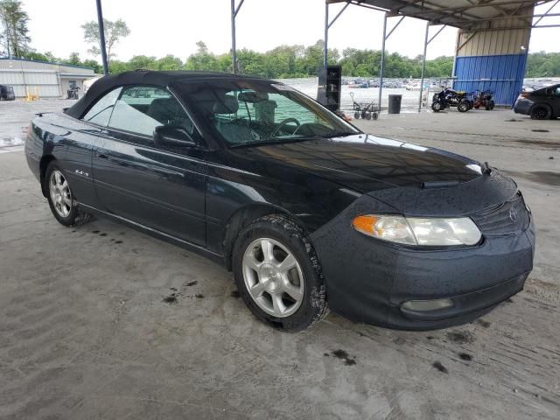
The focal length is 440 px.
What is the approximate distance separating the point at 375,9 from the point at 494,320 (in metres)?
17.2

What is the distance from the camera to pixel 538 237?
4078 mm

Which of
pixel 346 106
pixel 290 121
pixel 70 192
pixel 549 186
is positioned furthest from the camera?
pixel 346 106

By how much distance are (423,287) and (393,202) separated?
0.41 meters

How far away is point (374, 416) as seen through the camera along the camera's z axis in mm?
1899

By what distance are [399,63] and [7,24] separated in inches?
2600

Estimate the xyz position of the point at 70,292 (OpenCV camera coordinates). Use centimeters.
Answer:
(-141, 56, 298)

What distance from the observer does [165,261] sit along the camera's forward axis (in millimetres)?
3477

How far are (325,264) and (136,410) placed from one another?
1.07 m

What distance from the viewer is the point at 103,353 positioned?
7.61ft

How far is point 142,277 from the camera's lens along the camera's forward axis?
126 inches

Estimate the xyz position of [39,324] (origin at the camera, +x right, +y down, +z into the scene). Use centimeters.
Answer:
(-141, 67, 260)

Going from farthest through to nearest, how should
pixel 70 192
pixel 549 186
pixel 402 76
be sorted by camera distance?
pixel 402 76
pixel 549 186
pixel 70 192

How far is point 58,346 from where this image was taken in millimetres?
2377

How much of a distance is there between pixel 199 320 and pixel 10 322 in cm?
112

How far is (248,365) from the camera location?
7.34 ft

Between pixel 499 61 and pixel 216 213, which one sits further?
pixel 499 61

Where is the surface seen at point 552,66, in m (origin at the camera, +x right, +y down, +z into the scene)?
(44.43, -23.32, 71.88)

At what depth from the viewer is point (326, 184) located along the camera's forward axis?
221cm

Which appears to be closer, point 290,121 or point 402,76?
point 290,121

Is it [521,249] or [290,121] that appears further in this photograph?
[290,121]

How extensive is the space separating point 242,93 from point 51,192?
2.30m

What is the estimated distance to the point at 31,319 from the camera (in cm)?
264
